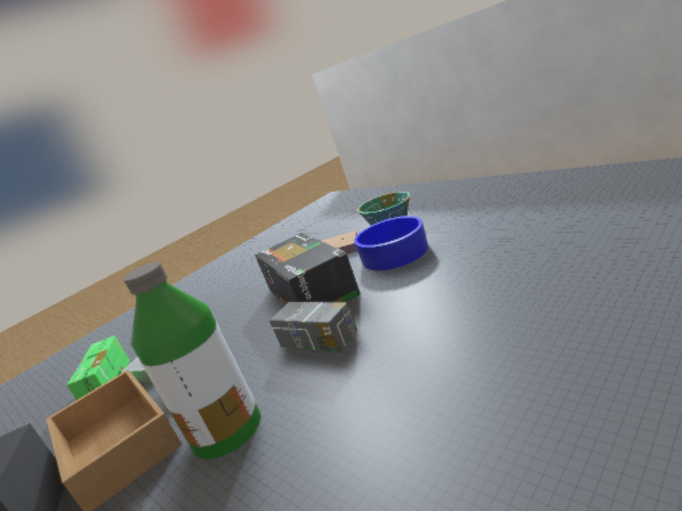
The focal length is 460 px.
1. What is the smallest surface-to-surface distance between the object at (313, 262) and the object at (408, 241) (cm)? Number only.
4.3
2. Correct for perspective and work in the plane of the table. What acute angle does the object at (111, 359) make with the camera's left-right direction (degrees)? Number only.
77
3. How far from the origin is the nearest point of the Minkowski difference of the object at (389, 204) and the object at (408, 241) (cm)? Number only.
2.6
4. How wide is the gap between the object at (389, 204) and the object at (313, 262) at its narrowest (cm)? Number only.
10.9
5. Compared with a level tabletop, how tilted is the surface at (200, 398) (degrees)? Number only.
90
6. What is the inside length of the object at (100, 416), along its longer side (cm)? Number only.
12.7
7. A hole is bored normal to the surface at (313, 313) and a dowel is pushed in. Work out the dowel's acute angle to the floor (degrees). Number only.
90
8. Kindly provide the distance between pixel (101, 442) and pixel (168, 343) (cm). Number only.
19.6
